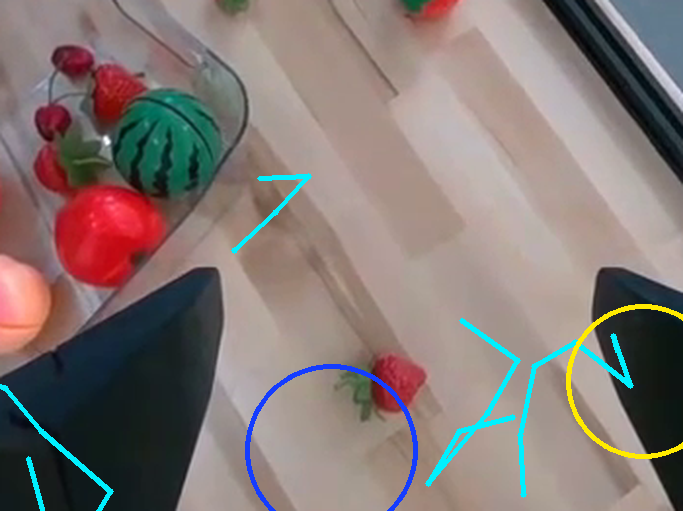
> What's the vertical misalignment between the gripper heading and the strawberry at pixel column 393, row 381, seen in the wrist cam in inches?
down: 6.7
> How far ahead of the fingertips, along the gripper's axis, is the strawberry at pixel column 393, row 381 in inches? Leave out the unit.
7.7
